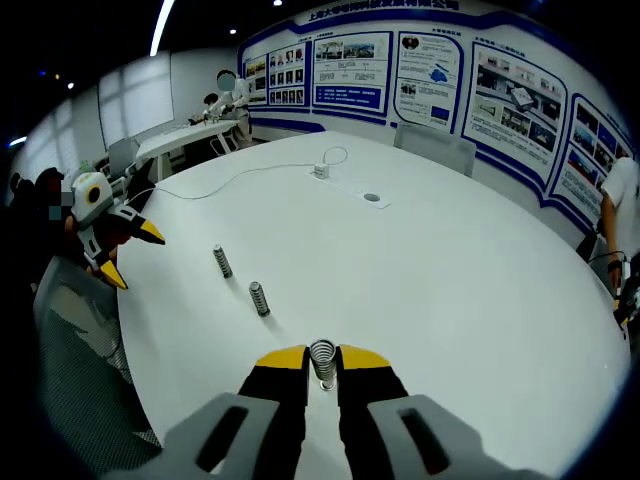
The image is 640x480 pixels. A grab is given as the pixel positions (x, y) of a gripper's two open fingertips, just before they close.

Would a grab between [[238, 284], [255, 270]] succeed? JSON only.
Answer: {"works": false, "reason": "misses"}

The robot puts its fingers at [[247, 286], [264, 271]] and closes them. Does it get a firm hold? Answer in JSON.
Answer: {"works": false, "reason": "misses"}

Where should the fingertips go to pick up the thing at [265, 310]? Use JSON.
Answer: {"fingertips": [[253, 316], [267, 286]]}

